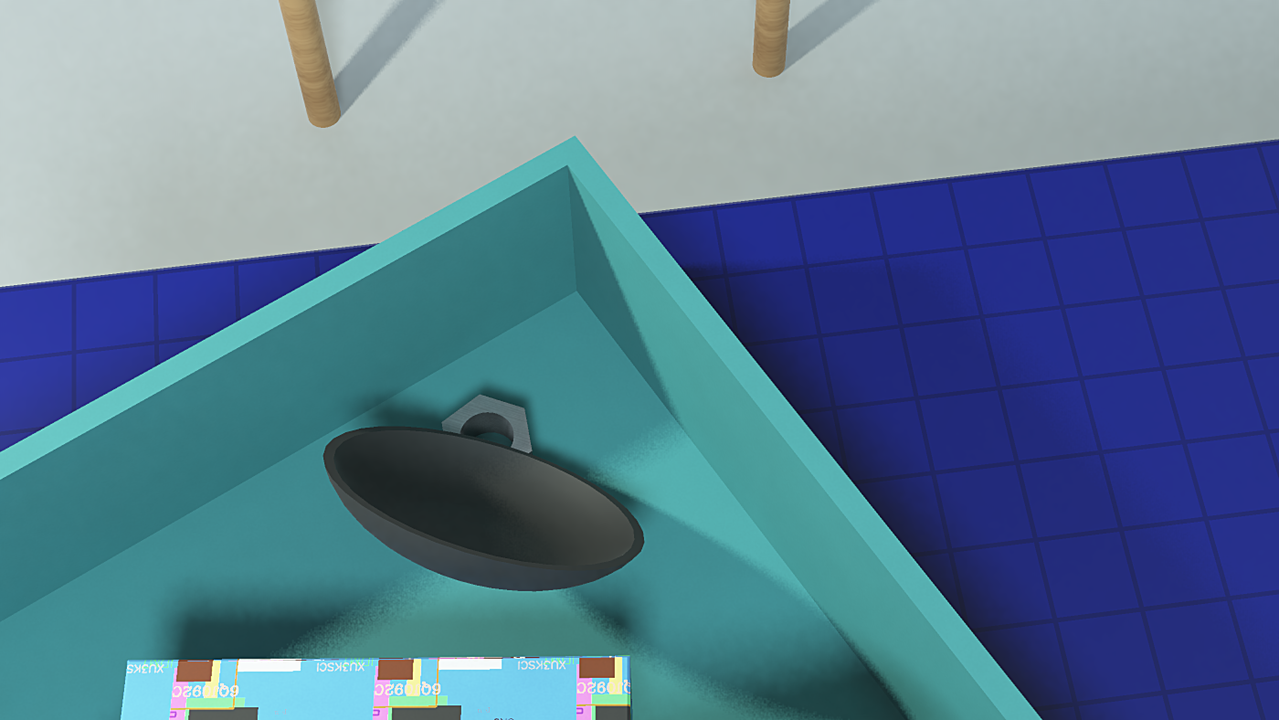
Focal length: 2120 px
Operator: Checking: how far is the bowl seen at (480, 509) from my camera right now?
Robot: 62.7 cm
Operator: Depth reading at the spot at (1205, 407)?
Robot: 66.8 cm
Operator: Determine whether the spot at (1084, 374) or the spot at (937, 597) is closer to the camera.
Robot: The spot at (937, 597)
